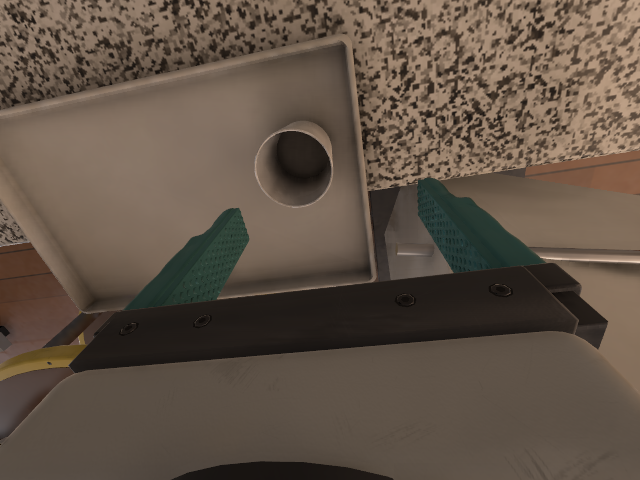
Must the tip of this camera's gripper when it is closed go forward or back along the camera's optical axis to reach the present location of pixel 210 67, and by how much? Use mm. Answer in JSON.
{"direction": "forward", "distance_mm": 97}

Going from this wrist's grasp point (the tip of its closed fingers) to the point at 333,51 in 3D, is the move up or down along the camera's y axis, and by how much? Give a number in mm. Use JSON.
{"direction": "up", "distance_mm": 169}

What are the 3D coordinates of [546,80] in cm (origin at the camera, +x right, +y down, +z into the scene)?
(23.1, -16.2, 29.7)

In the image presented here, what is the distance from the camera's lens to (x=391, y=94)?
311mm

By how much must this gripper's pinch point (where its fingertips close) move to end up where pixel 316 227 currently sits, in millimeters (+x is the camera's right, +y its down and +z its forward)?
(-10, 2, 198)

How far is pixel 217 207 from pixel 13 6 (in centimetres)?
27.3

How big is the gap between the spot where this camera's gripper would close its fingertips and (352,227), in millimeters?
199

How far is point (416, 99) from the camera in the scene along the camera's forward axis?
1.022ft

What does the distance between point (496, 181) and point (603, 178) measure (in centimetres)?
102.1

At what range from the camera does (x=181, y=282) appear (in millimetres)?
117

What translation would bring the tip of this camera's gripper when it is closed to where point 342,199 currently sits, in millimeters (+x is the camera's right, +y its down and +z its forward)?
(23, -32, 178)

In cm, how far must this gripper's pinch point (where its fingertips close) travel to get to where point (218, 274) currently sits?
7.7

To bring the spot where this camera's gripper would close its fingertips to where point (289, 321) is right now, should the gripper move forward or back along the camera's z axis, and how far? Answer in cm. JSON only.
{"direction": "back", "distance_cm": 11.7}

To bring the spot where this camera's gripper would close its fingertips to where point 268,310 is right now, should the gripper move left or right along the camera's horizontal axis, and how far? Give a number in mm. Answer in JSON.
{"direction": "left", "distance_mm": 18}

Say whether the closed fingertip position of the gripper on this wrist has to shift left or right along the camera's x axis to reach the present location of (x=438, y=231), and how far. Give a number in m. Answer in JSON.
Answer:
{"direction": "right", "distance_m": 0.053}

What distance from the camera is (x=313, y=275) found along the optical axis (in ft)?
1.369

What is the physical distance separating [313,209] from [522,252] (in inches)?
11.45

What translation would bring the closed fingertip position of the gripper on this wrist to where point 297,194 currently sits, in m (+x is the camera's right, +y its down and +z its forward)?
(-0.028, -0.029, 0.113)

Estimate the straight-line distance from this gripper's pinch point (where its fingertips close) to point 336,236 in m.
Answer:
0.204

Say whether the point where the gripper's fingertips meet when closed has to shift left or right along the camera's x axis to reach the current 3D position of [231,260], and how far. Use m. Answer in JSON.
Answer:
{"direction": "left", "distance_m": 0.055}
